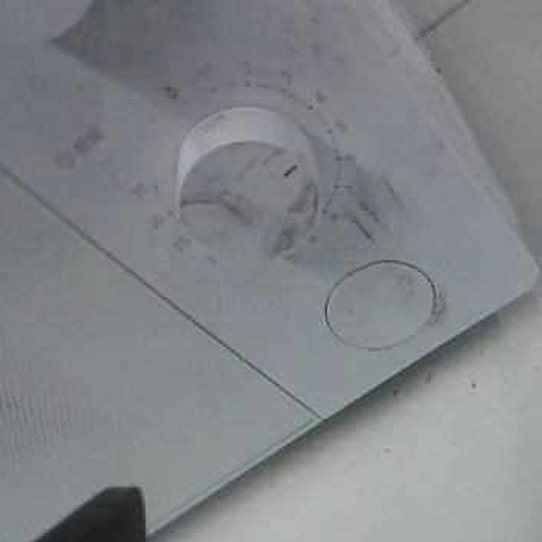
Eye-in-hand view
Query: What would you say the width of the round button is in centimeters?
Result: Best guess: 3.6 cm.
